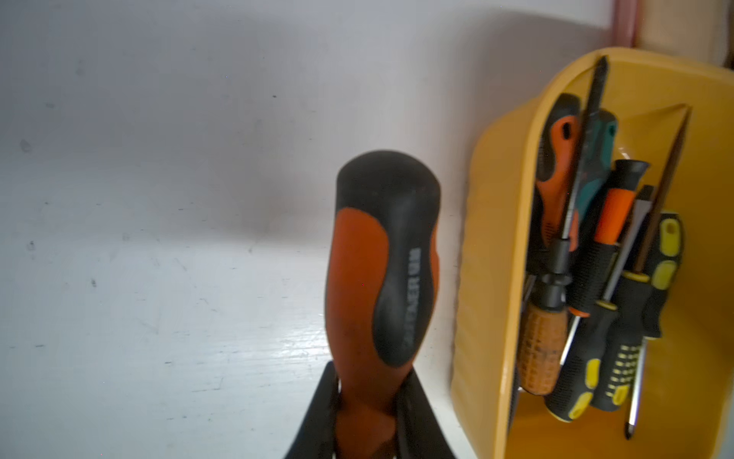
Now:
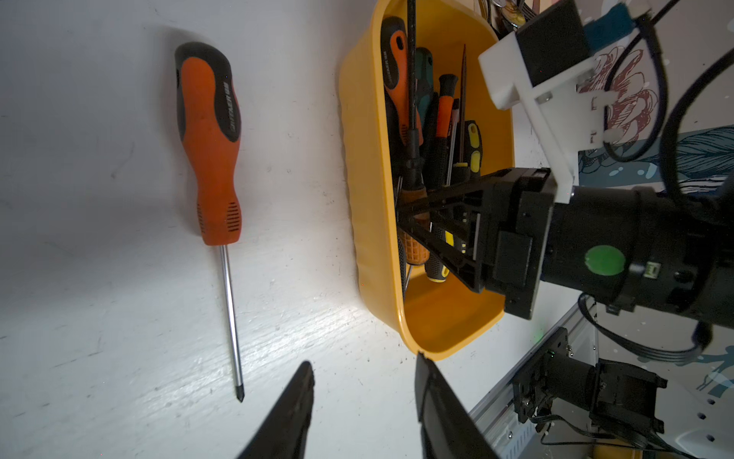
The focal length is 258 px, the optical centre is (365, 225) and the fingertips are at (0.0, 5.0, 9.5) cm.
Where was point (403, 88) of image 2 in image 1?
[559, 183]
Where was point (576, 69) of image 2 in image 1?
out of view
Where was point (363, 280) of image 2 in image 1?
[457, 388]
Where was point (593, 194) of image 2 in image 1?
out of view
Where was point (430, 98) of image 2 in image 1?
[600, 184]
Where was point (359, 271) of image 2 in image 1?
[454, 373]
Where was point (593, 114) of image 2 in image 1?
out of view
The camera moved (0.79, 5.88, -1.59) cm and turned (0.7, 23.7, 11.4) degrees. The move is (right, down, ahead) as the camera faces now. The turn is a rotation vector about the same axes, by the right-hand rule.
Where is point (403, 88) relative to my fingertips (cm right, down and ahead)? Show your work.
Match in image 1: (559, 183)
Lens distortion: small, but non-square pixels can throw off triangulation
Estimated depth: about 18.6 cm
Right of the camera: about 2.8 cm
Down from the camera: about -9.2 cm
Offset = (right, down, depth) - fingertips = (2.8, -9.2, 18.6) - (0.0, 5.0, 9.5) = (2.8, -14.2, 9.1) cm
Between the fingers? no
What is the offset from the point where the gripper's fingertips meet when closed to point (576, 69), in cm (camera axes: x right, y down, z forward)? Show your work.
Match in image 1: out of view, so can't triangulate
Estimated depth: about 12.4 cm
Right of the camera: about 10.2 cm
Down from the camera: about -7.1 cm
Offset = (right, down, depth) - fingertips = (10.2, -7.1, 12.4) - (0.0, 5.0, 9.5) = (10.2, -12.1, 2.9) cm
Between the fingers? no
